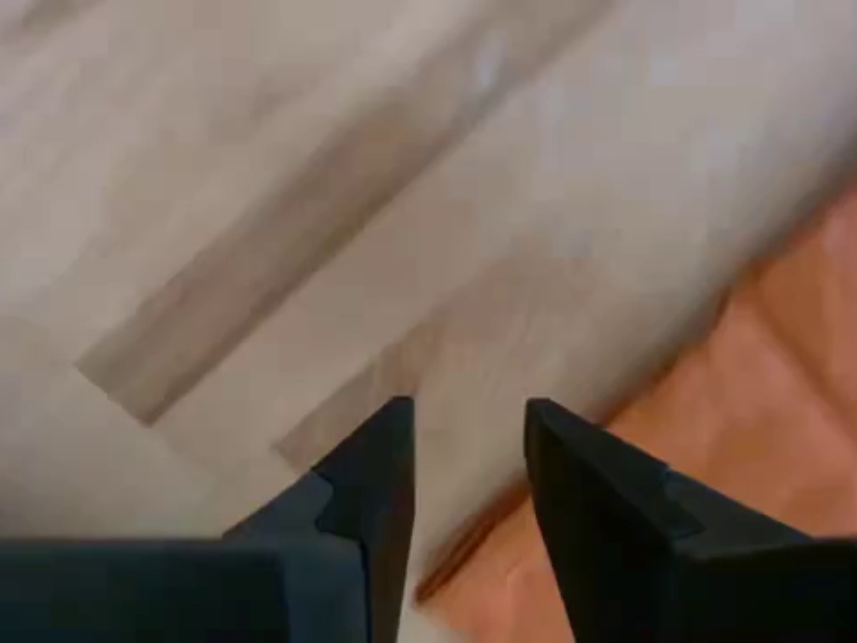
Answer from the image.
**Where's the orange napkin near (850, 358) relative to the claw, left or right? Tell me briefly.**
Right, as far as I can tell.

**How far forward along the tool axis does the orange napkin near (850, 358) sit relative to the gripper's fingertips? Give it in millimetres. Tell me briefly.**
50 millimeters ahead.

